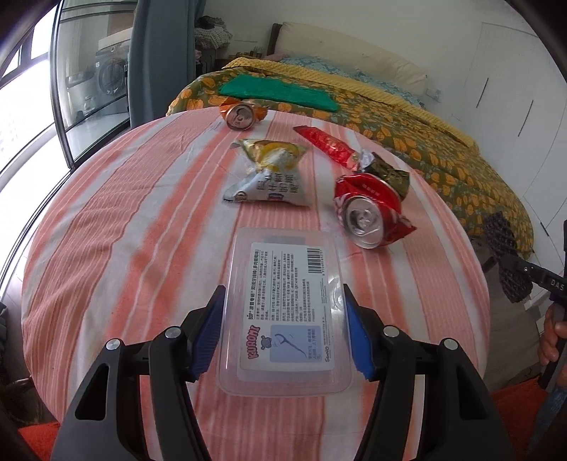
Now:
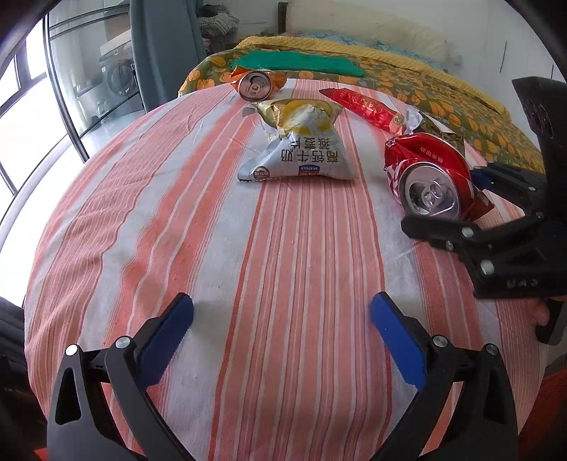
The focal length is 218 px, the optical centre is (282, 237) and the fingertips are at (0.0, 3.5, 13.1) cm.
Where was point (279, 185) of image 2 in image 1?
[253, 207]
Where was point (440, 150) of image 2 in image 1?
[377, 187]
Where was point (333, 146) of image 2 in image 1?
[295, 181]
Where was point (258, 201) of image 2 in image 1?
[236, 217]
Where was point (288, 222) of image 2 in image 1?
[258, 234]
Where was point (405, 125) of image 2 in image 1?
[359, 163]
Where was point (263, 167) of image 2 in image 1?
[243, 192]
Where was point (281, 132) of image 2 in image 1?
[259, 167]
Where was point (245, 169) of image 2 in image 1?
[229, 192]
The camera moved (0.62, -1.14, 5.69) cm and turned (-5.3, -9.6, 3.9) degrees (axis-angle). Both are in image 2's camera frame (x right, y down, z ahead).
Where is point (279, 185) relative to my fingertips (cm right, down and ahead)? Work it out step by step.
Same point in image 1: (253, 207)
Lens distortion: small
Without the rotation = (253, 207) rotated by (5.3, 9.6, -3.9) degrees = (287, 187)
Parallax in x = 287 - 279 = 8 px, too small to triangulate
Depth by eye ≈ 16.3 cm
Right of the camera = (x - centre x) × depth / focal length = (279 - 282) × 16.3 / 218 = -0.2 cm
Down from the camera = (y - centre y) × depth / focal length = (185 - 237) × 16.3 / 218 = -3.9 cm
Offset = (right, down, depth) - fingertips = (-0.2, -3.9, 16.3) - (0.0, 3.5, 13.1) = (-0.2, -7.4, 3.2) cm
Between the fingers? no
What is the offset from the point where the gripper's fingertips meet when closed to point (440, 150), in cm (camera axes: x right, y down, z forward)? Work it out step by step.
Same point in image 1: (377, 187)
Lens distortion: too large to triangulate
Depth by eye ≈ 11.8 cm
Right of the camera ≈ 11.5 cm
Down from the camera ≈ -6.3 cm
Offset = (right, down, depth) - fingertips = (11.5, -6.3, 11.8) - (0.0, 3.5, 13.1) = (11.5, -9.8, -1.3) cm
Between the fingers? no
